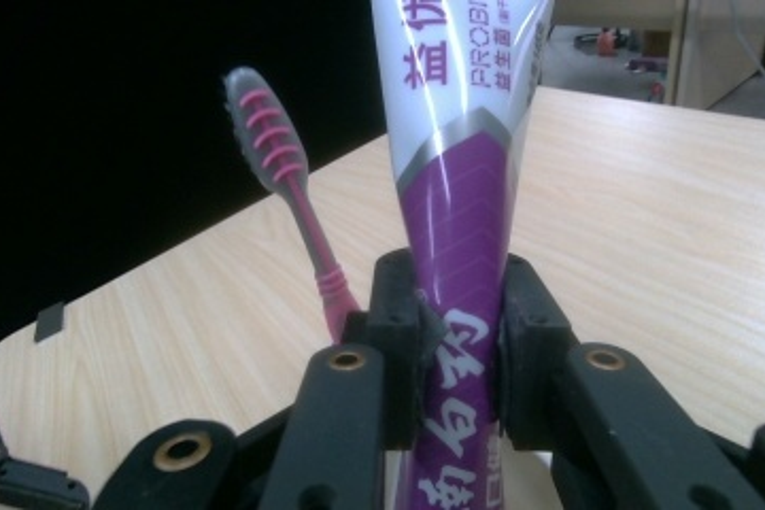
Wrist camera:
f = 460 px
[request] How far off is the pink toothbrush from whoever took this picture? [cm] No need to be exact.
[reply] The pink toothbrush is at a depth of 12 cm.
